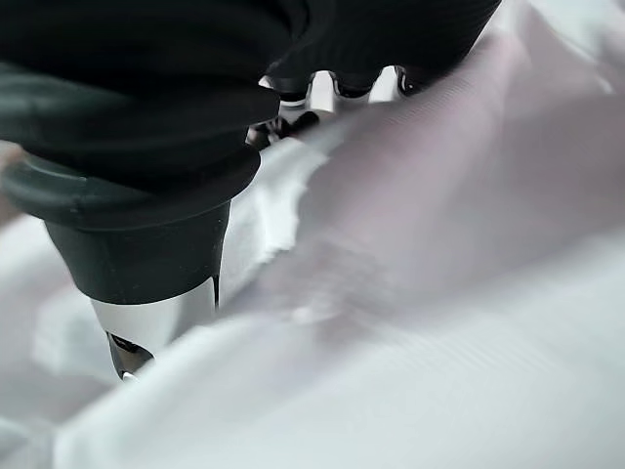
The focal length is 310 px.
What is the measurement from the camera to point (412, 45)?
92 millimetres

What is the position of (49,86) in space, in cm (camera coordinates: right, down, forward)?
(-3.4, -2.2, 4.2)

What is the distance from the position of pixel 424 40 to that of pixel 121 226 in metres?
0.096

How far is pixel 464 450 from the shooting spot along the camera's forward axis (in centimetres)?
9.2

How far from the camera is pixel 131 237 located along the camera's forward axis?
61 millimetres

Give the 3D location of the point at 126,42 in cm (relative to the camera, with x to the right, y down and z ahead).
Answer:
(-2.3, -2.8, 4.1)

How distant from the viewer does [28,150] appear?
0.160 ft

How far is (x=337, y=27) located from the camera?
0.264 feet

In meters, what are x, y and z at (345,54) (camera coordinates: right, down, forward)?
(0.014, -0.057, 0.091)

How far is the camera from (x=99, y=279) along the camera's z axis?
0.221 ft

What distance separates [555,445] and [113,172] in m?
0.136

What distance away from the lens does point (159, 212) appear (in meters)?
0.056

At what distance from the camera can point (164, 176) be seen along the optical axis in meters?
0.055

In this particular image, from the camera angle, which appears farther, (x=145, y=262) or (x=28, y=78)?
(x=145, y=262)

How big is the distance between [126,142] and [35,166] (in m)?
0.018

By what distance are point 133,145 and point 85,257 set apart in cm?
2.9

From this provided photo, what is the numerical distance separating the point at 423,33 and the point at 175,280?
0.095 metres

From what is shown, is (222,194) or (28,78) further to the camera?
(222,194)

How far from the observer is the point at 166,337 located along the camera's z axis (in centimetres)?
8.5

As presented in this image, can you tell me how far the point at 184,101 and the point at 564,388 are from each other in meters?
0.131
